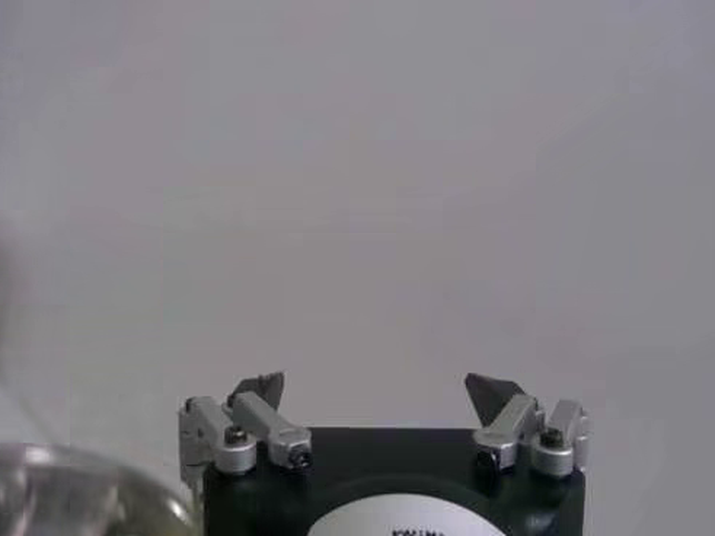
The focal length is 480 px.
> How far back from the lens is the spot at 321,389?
50.8 centimeters
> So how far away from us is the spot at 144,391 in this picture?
63.8 centimeters
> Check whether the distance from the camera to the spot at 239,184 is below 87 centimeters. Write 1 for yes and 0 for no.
1
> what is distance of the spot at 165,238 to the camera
63.1 centimeters
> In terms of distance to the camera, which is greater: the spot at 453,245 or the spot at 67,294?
the spot at 67,294
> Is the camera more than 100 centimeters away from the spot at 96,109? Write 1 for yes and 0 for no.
0
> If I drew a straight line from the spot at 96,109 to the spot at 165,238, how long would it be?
25.4 centimeters
